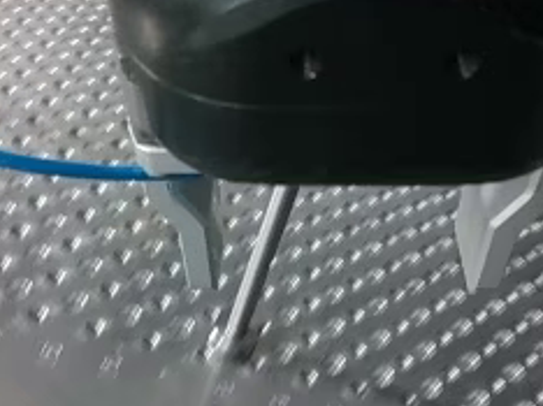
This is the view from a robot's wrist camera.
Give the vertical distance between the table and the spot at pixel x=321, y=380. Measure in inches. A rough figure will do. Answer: 0
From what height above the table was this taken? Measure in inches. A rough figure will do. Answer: 8
